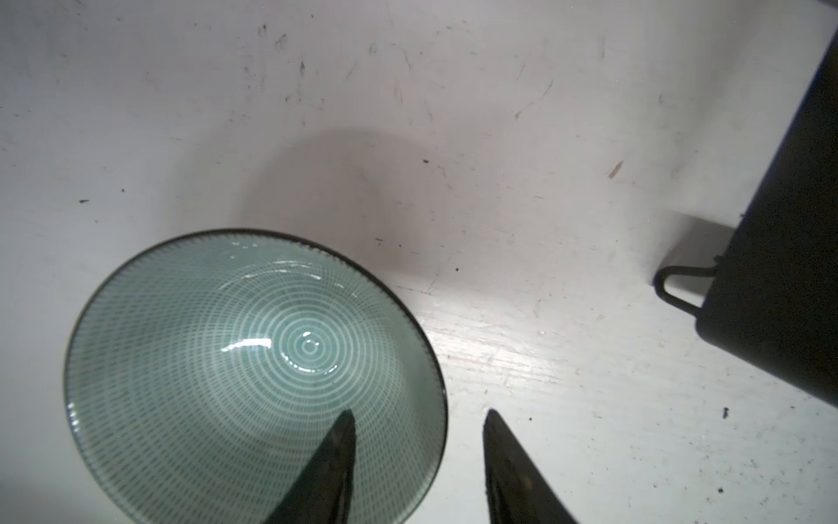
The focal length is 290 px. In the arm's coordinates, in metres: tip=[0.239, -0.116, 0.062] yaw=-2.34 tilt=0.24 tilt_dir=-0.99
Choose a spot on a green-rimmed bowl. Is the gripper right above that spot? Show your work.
Green-rimmed bowl: at (240, 335)
Spot straight below the gripper: (408, 338)
Error right in the image ≈ -0.073 m
Error up in the image ≈ 0.011 m
Image right, in the arm's axes = (cos(yaw), sin(yaw)) = (cos(-2.34), sin(-2.34)) = (-0.696, -0.718)
Image up, in the arm's axes = (-sin(yaw), cos(yaw)) = (0.718, -0.696)
Move = error right × image right + error up × image up = -0.073 × (-0.696, -0.718) + 0.011 × (0.718, -0.696) = (0.059, 0.045) m
Goal = tip + move = (0.239, -0.116) + (0.059, 0.045) = (0.298, -0.071) m
Length of the move = √(0.059² + 0.045²) = 0.074 m
Lined up (within 0.02 m)? 0.074 ≥ 0.02, so no
